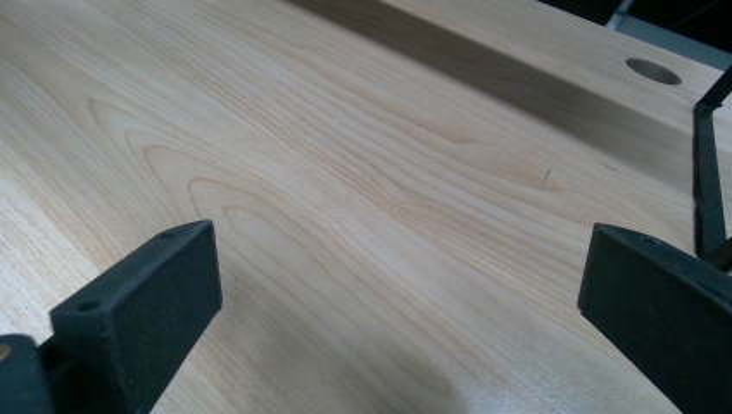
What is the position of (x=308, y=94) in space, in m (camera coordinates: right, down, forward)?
(-0.035, -0.069, 0.231)

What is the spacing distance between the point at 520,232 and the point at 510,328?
55 millimetres

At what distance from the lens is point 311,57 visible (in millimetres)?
260

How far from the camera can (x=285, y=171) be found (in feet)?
0.603

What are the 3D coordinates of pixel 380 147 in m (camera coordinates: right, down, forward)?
(0.008, -0.033, 0.207)

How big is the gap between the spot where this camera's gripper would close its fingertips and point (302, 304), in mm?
49

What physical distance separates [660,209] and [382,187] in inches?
6.30

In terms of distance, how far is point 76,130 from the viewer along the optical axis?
179 millimetres

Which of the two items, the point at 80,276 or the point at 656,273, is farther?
the point at 80,276

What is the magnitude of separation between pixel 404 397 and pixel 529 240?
0.328ft

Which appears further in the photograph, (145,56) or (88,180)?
(145,56)

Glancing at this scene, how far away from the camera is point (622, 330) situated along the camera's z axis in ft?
0.256

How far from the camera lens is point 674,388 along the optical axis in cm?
6.7

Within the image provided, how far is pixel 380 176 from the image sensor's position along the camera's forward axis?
0.192 meters

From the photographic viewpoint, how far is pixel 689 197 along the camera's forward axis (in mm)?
222

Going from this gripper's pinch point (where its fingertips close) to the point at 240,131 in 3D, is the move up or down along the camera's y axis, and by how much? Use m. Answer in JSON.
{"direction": "up", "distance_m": 0.046}

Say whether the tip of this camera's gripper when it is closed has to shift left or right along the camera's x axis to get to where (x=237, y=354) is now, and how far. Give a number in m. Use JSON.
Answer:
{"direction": "left", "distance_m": 0.050}

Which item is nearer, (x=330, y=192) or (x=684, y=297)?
(x=684, y=297)

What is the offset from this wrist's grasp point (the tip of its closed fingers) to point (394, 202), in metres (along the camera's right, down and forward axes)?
(0.005, -0.008, 0.069)

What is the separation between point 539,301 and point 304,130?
0.144m

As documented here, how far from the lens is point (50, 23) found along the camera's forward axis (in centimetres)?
23.4

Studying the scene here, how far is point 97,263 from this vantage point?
134mm

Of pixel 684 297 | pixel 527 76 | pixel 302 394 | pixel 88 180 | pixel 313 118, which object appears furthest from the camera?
pixel 527 76

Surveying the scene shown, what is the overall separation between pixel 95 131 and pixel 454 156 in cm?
18.4

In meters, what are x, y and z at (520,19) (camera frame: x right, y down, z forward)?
(0.155, -0.187, 0.372)

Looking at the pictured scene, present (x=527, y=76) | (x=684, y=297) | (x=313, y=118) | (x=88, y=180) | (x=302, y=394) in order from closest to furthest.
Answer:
(x=684, y=297), (x=302, y=394), (x=88, y=180), (x=313, y=118), (x=527, y=76)

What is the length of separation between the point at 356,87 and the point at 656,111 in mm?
237
